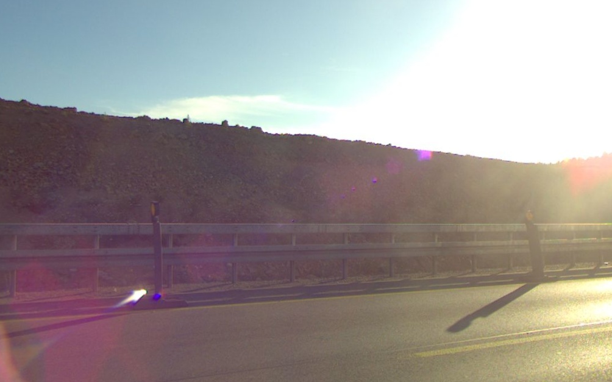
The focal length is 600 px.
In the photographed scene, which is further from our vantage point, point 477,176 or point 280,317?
point 477,176

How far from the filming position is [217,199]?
60.1 feet

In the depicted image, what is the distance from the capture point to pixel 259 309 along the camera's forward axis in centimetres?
824

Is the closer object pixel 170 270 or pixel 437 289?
pixel 437 289

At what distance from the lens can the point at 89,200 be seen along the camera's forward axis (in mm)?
16043

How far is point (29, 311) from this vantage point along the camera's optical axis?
7.87 m

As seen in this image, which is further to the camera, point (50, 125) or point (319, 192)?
point (319, 192)

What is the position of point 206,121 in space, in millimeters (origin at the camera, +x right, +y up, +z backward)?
(-3801, 2549, -22983)

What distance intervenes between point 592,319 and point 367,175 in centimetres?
1568

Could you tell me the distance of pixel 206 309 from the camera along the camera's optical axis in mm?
8278

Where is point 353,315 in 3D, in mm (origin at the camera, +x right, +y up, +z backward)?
(625, -1582, -7891)

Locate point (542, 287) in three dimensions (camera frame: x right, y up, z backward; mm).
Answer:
(4371, -1726, -11048)

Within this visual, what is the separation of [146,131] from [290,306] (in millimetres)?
13247

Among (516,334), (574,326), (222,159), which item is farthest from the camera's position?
(222,159)

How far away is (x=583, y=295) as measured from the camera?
10081 millimetres

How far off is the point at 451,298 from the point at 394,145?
59.0 feet

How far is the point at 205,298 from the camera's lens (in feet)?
30.2

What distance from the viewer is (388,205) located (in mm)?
21882

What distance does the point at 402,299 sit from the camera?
9257 millimetres

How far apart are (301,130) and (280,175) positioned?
4.22 m

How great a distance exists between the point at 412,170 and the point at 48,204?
1487 centimetres

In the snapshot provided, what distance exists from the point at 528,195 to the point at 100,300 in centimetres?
2283

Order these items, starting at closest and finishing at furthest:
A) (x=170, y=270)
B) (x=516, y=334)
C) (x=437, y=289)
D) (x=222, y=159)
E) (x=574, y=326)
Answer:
(x=516, y=334) < (x=574, y=326) < (x=437, y=289) < (x=170, y=270) < (x=222, y=159)
